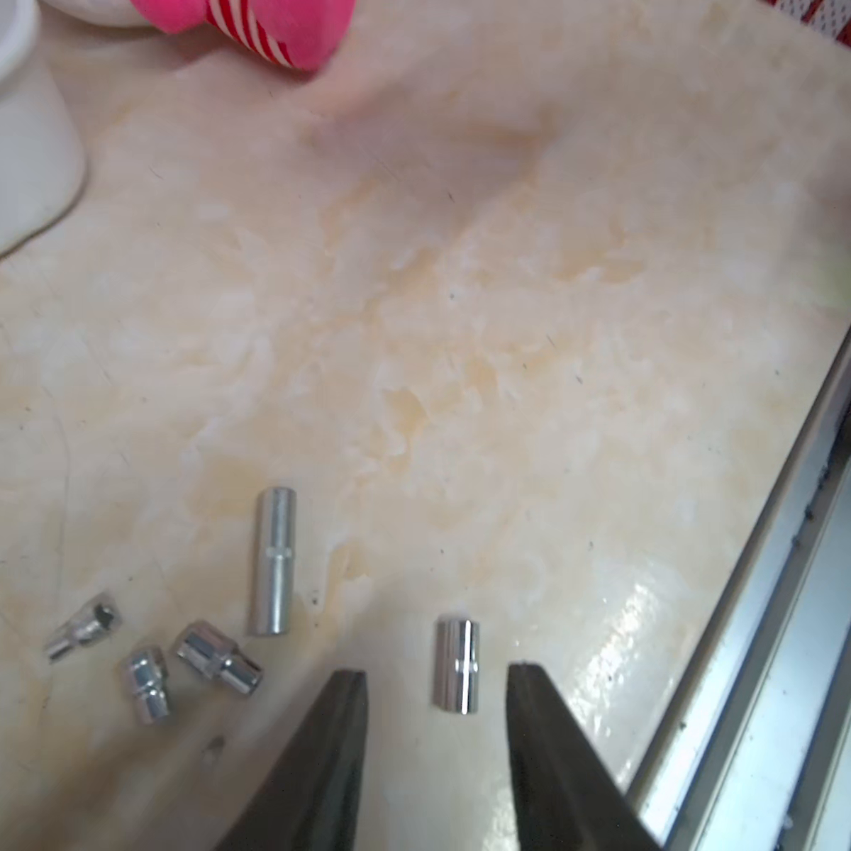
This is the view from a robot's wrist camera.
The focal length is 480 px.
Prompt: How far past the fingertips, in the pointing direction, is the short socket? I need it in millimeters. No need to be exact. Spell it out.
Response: forty-six millimetres

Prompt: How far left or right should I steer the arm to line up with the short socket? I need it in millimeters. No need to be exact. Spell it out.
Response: right: eight millimetres

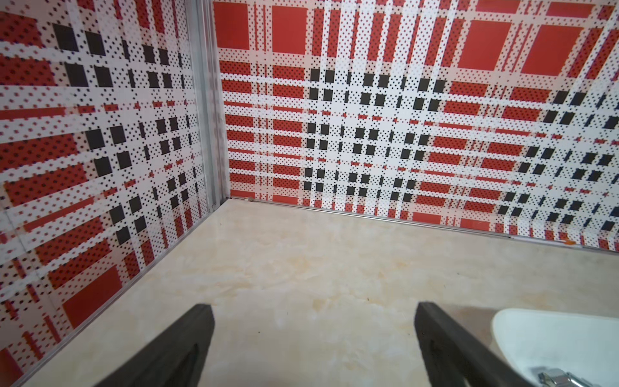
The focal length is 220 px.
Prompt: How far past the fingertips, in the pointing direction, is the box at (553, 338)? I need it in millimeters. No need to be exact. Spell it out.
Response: seventy-three millimetres

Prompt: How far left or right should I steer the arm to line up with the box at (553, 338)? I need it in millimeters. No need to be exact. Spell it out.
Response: right: two hundred forty-nine millimetres

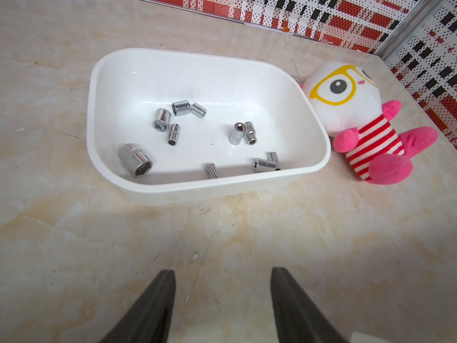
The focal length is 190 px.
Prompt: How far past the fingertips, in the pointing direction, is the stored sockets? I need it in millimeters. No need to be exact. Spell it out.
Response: one hundred eighteen millimetres

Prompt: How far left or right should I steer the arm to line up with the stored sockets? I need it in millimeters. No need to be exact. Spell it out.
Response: left: eighty-nine millimetres

